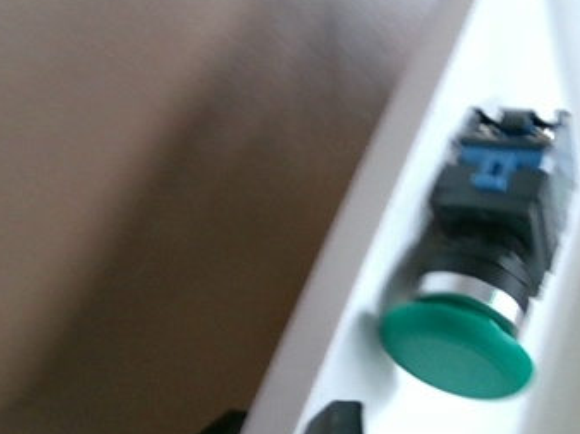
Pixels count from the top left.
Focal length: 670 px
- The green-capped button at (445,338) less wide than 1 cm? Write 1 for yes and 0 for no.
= 0
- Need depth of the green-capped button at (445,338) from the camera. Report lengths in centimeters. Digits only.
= 14.4
